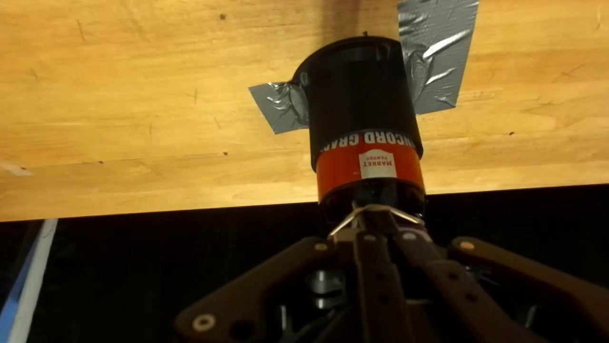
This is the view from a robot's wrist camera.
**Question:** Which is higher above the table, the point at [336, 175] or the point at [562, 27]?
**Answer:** The point at [336, 175].

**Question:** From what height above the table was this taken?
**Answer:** 7.4 in.

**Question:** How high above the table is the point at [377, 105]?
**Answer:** 1.9 in.

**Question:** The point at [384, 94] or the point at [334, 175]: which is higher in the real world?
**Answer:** The point at [334, 175].

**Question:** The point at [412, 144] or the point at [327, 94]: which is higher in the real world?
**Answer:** The point at [412, 144].

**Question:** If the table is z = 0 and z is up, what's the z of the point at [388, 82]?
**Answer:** 1.1 in.

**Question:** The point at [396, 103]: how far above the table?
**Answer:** 1.7 in.

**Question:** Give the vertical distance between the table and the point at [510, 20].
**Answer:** 0.0 in.

